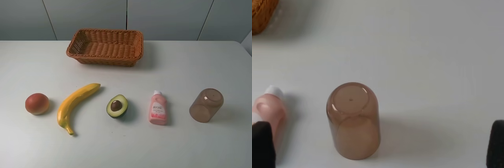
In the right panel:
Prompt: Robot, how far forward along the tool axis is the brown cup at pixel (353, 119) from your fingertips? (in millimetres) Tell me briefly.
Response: Roughly 161mm.

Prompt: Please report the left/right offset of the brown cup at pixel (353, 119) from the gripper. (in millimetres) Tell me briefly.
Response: Maybe 22mm to the left.

